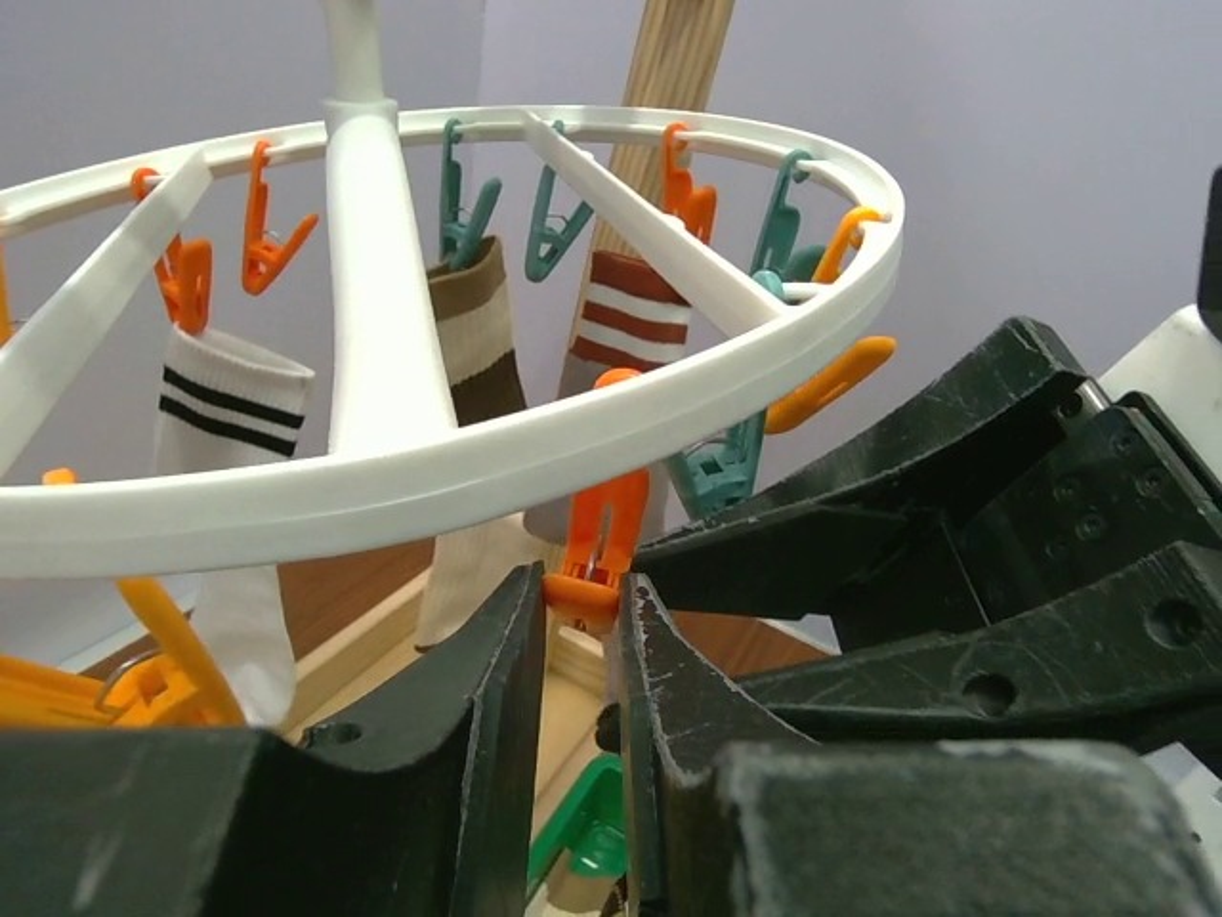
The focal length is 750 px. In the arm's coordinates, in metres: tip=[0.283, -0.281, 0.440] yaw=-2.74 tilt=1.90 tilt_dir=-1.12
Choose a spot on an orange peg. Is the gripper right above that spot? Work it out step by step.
Orange peg: pixel (596, 545)
Where the gripper would land: (582, 587)
Offset right in the image ≈ 0.002 m
Offset up in the image ≈ 0.008 m
Image right, in the arm's axes = (cos(yaw), sin(yaw)) = (cos(-2.74), sin(-2.74)) = (-0.920, -0.391)
Image up, in the arm's axes = (-sin(yaw), cos(yaw)) = (0.391, -0.920)
Move = offset right × image right + offset up × image up = 0.002 × (-0.920, -0.391) + 0.008 × (0.391, -0.920) = (0.001, -0.008) m
New position = tip + move = (0.283, -0.281) + (0.001, -0.008) = (0.284, -0.289) m
Length of the move = √(0.001² + (-0.008)²) = 0.008 m
Lined up (within 0.02 m)? 0.008 < 0.02, so yes
